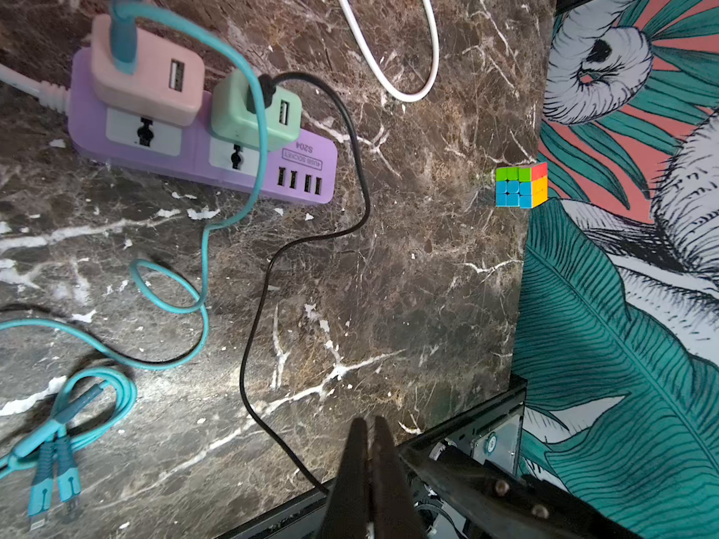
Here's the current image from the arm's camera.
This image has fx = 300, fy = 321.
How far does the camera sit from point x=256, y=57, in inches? 8.9
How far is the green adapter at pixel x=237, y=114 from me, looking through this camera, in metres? 0.155
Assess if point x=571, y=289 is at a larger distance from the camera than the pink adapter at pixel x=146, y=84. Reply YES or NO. YES
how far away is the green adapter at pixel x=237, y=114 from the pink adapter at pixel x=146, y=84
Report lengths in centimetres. 3.8
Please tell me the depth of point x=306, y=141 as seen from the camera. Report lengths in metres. 0.228
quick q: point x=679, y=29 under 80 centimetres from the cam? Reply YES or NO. YES
